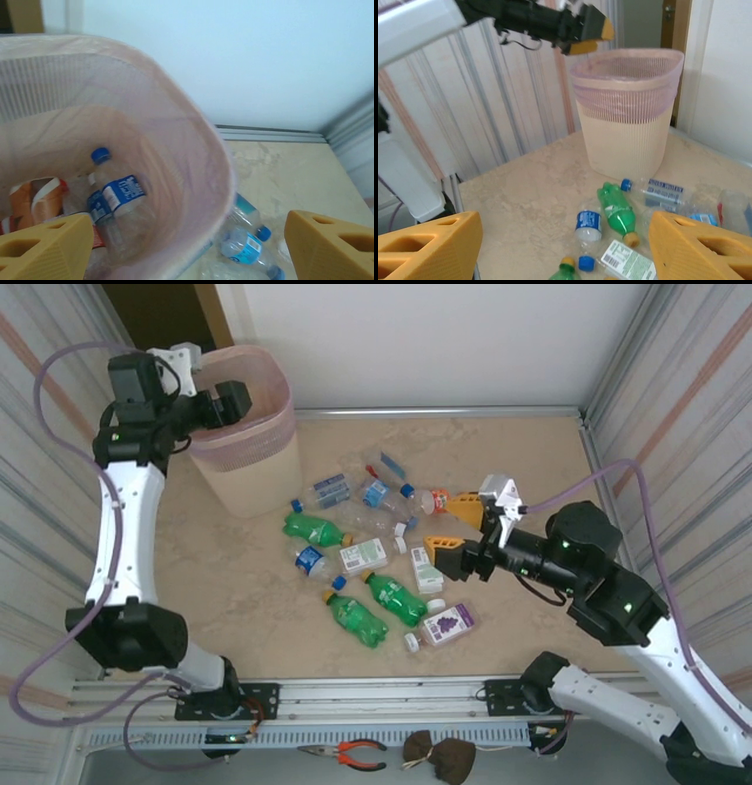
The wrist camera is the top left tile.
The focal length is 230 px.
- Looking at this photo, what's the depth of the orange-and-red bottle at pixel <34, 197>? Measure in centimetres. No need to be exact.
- It's roughly 29 centimetres from the lens.
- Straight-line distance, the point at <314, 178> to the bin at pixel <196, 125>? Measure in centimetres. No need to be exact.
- Around 64 centimetres.
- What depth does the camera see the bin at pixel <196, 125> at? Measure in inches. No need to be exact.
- Depth: 9 inches.
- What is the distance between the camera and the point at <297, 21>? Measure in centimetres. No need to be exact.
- Close to 49 centimetres.
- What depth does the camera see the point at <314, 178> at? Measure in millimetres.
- Approximately 718 millimetres.
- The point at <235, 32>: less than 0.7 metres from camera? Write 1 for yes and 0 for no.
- 1
